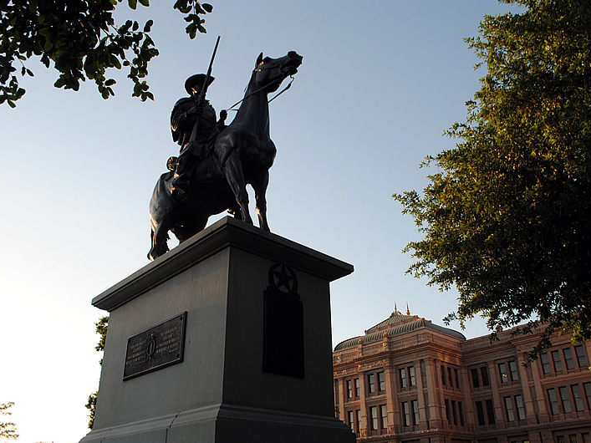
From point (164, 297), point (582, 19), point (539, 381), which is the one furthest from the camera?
point (539, 381)

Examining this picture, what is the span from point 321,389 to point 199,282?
1.50 m

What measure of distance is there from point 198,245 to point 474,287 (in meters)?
8.38

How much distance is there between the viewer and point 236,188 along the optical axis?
203 inches

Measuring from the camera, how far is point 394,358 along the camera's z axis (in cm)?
5327

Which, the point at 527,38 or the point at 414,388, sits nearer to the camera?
the point at 527,38

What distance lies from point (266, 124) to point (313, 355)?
2.71 m

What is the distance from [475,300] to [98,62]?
9227 mm

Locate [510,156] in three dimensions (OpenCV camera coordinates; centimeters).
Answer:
(498, -150, 1128)

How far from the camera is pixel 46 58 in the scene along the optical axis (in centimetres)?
424

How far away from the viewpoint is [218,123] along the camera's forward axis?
6106 mm

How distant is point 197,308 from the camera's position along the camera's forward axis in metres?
4.41

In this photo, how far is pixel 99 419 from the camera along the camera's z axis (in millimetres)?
5302

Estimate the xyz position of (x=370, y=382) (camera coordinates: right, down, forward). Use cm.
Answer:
(840, 1800, 5434)

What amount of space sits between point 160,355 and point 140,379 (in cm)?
41

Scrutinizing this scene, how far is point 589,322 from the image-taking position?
10.9 m

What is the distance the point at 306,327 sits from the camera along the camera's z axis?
463cm

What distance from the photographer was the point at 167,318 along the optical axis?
4833mm

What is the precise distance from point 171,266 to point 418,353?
50453 mm

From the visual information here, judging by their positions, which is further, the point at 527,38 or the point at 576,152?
the point at 527,38

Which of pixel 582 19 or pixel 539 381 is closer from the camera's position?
pixel 582 19

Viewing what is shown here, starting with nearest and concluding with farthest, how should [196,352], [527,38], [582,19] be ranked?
[196,352] → [582,19] → [527,38]

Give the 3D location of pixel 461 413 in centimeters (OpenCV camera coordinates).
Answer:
(1754, 2025, 5127)
